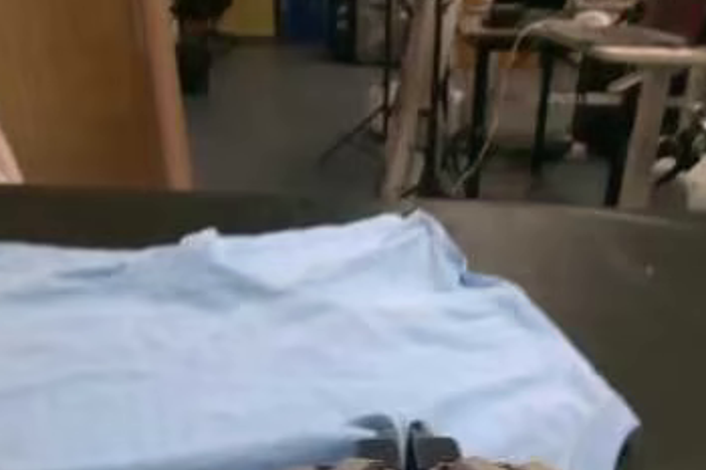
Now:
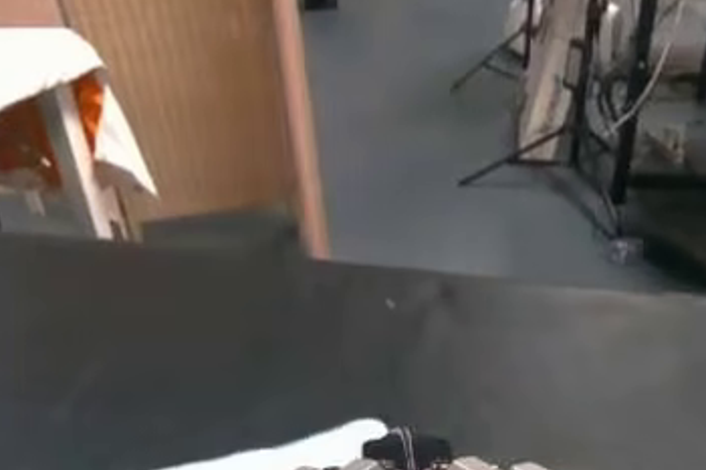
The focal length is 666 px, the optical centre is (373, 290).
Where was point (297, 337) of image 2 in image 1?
[196, 222]
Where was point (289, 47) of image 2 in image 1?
[168, 99]
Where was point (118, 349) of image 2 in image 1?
[55, 233]
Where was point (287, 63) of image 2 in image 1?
[166, 114]
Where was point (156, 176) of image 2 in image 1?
hidden
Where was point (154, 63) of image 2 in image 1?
[32, 120]
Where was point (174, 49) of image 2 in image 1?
[53, 107]
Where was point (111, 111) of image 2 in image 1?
out of view
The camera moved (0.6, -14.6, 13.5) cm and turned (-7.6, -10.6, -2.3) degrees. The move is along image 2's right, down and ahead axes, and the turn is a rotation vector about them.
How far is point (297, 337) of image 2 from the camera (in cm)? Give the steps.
Match in image 1: (196, 222)
Lens distortion: small
Corrected for the turn = (196, 222) rotated by (7.6, 10.6, 2.3) degrees = (325, 130)
Shift in y = 130 - 337 = -207 px
Pixels from centre = 130 - 290 = -160 px
Depth = (focal length · move down - pixels from centre · move ahead) / shift = (666 · (-14.6) - (-160) · 13.5) / (-207) = (-9723.6 - (-2160)) / (-207) = -7563.6 / (-207) = 36.5 cm
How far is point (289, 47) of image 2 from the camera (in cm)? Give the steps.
Match in image 1: (168, 99)
Lens distortion: small
Corrected for the turn = (168, 99) rotated by (7.6, 10.6, 2.3) degrees = (300, 3)
Shift in y = 3 - 47 = -44 px
Pixels from centre = 3 - 290 = -287 px
Depth = (focal length · move down - pixels from centre · move ahead) / shift = (666 · (-14.6) - (-287) · 13.5) / (-44) = (-9723.6 - (-3874.5)) / (-44) = -5849.1 / (-44) = 132.9 cm
